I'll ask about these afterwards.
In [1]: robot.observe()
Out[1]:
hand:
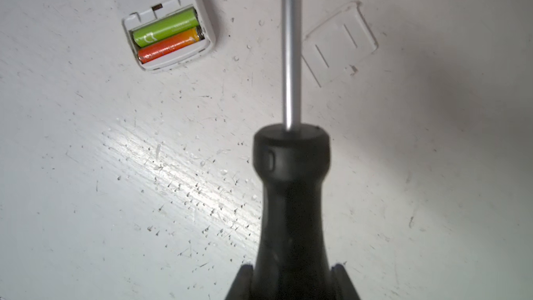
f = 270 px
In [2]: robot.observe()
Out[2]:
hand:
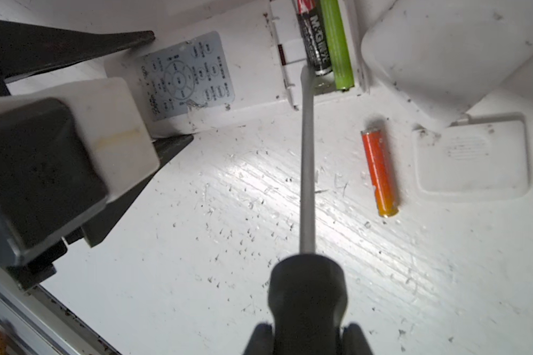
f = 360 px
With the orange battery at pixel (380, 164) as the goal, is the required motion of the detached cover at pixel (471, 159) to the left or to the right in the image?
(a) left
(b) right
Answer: (a)
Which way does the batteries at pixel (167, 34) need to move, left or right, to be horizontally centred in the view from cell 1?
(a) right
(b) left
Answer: (a)
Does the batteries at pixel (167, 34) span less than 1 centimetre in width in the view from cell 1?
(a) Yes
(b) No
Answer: (b)
